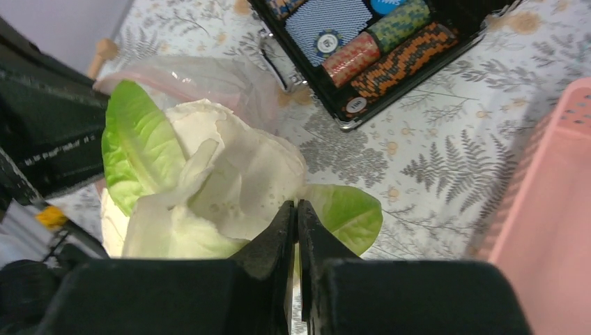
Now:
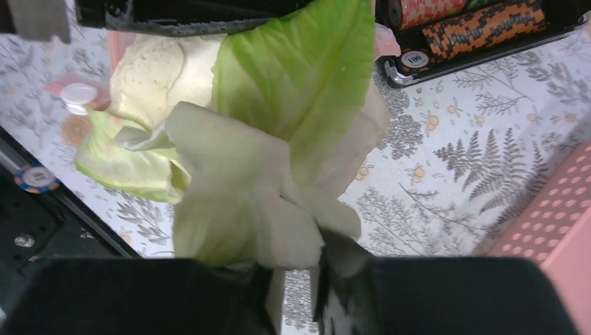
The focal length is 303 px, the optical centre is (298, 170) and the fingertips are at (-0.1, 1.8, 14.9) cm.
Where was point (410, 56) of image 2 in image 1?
[353, 103]
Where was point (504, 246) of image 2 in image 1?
[487, 238]
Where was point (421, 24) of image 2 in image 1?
[351, 77]
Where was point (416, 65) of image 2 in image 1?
[357, 109]
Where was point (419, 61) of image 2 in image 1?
[360, 105]
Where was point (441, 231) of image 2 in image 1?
[429, 239]
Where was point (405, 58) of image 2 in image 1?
[349, 106]
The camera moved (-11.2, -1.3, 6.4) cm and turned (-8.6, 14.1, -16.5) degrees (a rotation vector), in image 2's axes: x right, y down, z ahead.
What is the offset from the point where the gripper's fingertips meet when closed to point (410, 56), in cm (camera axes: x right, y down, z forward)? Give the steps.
Match in image 1: (353, 103)
Lens distortion: small
With the camera's turn undone = (353, 103) rotated by (8.6, -14.1, 16.5) degrees = (303, 64)
Shift in x = 303 - 410 = -107 px
Pixels from centre = 303 - 298 = 5 px
Depth = (focal length * move right - pixels from centre * move ahead) / shift = (303 * (-11.2) - 5 * 6.4) / (-107) = (-3393.6 - 32) / (-107) = -3425.6 / (-107) = 32.0 cm
Right of the camera ~ 12.0 cm
Down from the camera ~ -12.2 cm
From the fingertips = (right, down, depth) - fingertips = (12.0, -12.2, 32.0) - (-0.1, 1.8, 14.9) = (12.1, -14.0, 17.1) cm
If I closed now, would that point be between the fingertips? no
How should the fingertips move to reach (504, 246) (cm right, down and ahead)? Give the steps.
Match in image 1: (487, 238)
Lens distortion: small
With the camera's turn undone = (487, 238) rotated by (8.6, -14.1, 16.5) degrees = (376, 222)
Shift in x = 376 - 504 = -128 px
Pixels from centre = 376 - 298 = 78 px
Depth = (focal length * move right - pixels from centre * move ahead) / shift = (303 * (-11.2) - 78 * 6.4) / (-128) = (-3393.6 - 499.2) / (-128) = -3892.8 / (-128) = 30.4 cm
Right of the camera ~ 21.0 cm
Down from the camera ~ 7.6 cm
From the fingertips = (right, down, depth) - fingertips = (21.0, 7.6, 30.4) - (-0.1, 1.8, 14.9) = (21.1, 5.8, 15.5) cm
If I closed now, would that point be between the fingertips? no
